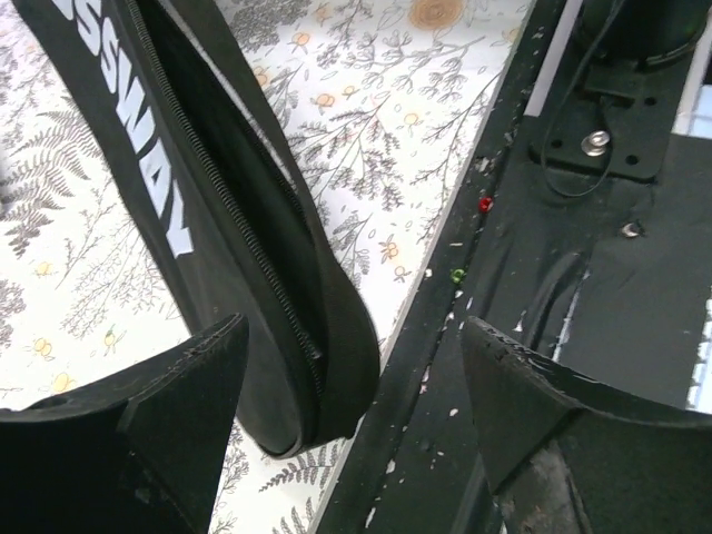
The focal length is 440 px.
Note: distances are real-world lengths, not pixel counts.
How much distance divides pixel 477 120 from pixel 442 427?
190mm

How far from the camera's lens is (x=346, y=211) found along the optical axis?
0.281 m

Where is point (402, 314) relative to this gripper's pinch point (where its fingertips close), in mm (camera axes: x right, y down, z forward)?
(28, 6, 101)

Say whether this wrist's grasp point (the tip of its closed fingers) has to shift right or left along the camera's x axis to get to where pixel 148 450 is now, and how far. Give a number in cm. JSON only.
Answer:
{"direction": "left", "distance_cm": 3.7}

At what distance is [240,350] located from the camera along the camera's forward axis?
0.462ft

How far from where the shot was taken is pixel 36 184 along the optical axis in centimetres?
36.0

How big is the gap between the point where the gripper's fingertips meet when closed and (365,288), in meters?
0.112

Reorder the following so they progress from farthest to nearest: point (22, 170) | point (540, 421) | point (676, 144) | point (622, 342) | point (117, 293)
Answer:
point (22, 170), point (117, 293), point (676, 144), point (622, 342), point (540, 421)

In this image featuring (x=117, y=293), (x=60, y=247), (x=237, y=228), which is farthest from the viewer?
(x=60, y=247)

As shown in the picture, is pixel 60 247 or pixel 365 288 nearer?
pixel 365 288

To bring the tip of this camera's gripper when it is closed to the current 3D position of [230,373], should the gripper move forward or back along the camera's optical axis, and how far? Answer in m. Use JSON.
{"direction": "back", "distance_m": 0.020}

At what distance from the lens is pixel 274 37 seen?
1.148 feet

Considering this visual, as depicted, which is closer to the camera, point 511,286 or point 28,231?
point 511,286

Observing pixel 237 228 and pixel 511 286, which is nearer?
pixel 237 228

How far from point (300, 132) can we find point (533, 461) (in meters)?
0.273

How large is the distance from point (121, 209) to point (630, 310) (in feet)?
1.124

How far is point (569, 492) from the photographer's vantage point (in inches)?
2.89

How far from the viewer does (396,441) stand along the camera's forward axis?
0.748 ft

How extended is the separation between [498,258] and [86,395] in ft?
0.701

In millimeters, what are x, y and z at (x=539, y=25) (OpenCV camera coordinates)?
(125, -170, 296)

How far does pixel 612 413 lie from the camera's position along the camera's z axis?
7.0cm

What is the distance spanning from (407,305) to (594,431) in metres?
0.186

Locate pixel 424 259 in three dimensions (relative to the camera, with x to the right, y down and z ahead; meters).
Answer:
(0.040, -0.007, 0.258)

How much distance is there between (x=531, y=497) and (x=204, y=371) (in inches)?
3.13

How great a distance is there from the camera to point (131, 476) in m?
0.074

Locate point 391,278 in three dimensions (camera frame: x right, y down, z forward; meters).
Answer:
(0.020, 0.005, 0.259)

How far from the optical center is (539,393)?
0.085 metres
